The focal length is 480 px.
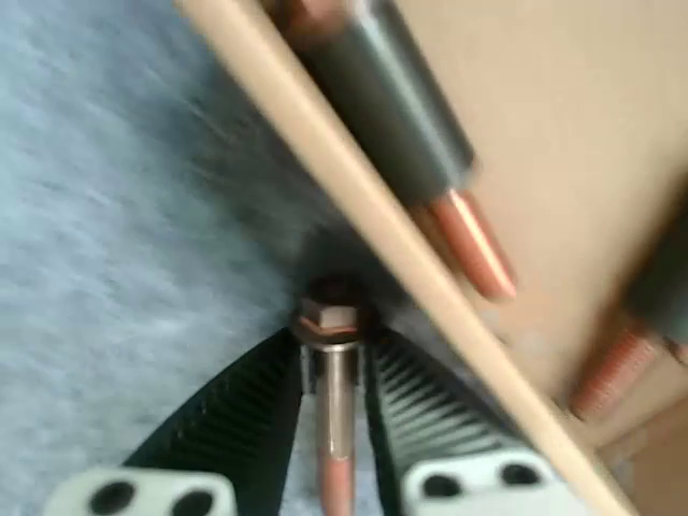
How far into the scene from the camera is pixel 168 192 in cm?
10.4

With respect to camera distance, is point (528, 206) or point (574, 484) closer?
point (574, 484)

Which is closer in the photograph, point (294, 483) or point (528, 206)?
point (528, 206)

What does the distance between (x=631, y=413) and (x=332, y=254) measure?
9.4cm

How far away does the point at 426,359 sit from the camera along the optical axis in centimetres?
10.5

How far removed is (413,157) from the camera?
0.087 m

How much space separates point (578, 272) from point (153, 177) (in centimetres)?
10.0

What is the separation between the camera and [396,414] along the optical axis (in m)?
0.091

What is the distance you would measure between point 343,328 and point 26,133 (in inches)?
3.04

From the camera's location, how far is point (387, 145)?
0.086m

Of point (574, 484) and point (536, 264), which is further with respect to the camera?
point (536, 264)

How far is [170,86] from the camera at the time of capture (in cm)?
9.7

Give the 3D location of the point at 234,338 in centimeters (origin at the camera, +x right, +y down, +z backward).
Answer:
(-2.6, 1.9, -11.7)

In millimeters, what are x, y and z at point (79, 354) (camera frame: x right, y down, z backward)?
(-63, 23, -116)

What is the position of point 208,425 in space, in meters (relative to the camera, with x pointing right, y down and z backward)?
(-0.025, 0.031, -0.090)

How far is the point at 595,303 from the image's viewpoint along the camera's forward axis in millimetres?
121

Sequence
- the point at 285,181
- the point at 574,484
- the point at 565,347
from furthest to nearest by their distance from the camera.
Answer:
the point at 565,347 → the point at 285,181 → the point at 574,484

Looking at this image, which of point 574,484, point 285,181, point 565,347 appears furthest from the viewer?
point 565,347

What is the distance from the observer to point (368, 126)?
8.5 centimetres

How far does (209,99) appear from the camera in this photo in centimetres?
9.8

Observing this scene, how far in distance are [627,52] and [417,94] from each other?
0.050 metres

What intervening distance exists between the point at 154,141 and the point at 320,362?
61 mm

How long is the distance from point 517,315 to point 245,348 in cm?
6.7
